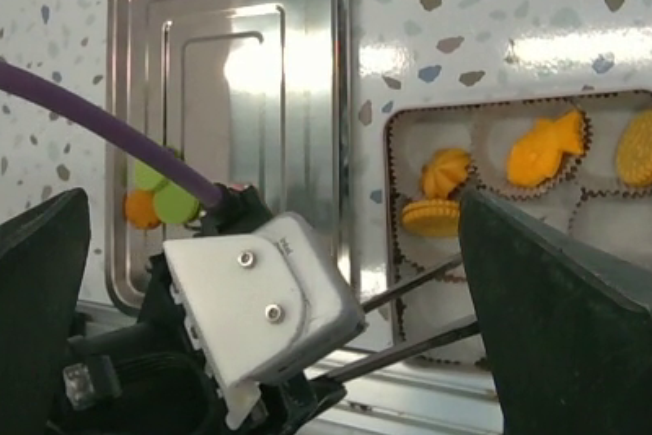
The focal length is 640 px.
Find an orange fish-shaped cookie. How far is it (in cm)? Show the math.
Location: (535, 158)
Edge pixels: (507, 177), (583, 119)
Size in pixels = √((583 − 507)² + (177 − 119)²) = 96 px
Physical size ≈ 6.1 cm
Depth = focal length × physical size / size in pixels = 640 × 6.1 / 96 = 40.7 cm
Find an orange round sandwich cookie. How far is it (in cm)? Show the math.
Location: (647, 142)
Edge pixels: (643, 111), (643, 186)
Size in pixels = 186 − 111 = 75 px
Physical size ≈ 4.8 cm
Depth = focal length × physical size / size in pixels = 640 × 4.8 / 75 = 41.0 cm
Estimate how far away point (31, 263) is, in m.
0.11
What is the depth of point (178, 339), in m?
0.25
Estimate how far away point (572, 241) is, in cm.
11.0
